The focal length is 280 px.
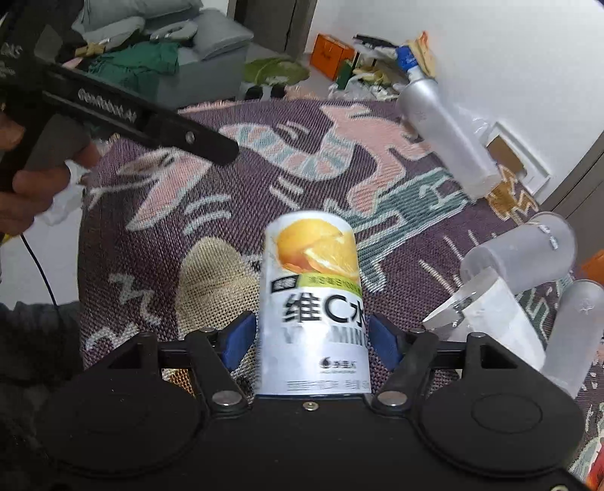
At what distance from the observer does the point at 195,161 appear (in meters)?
0.25

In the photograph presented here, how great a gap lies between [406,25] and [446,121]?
1.87m

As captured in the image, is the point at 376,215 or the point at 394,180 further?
the point at 394,180

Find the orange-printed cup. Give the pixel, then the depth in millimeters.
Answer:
(315, 302), 133 millimeters

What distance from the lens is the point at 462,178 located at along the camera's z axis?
318 millimetres

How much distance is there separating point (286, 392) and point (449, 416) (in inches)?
3.20

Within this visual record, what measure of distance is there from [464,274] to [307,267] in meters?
0.17

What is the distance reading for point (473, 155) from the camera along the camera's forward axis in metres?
0.30

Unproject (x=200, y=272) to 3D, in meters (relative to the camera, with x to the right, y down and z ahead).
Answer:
(-0.078, 0.017, 0.189)

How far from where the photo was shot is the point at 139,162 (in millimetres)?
234

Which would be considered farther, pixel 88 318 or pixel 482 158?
pixel 482 158

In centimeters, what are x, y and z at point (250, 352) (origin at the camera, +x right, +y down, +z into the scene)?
(-3.8, 6.7, 16.9)

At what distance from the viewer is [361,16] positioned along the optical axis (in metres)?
1.69

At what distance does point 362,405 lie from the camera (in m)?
0.06

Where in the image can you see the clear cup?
(526, 255)

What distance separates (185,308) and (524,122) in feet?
5.85

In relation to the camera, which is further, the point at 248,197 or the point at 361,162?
the point at 361,162

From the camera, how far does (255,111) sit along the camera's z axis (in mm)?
318

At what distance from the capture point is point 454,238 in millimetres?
269
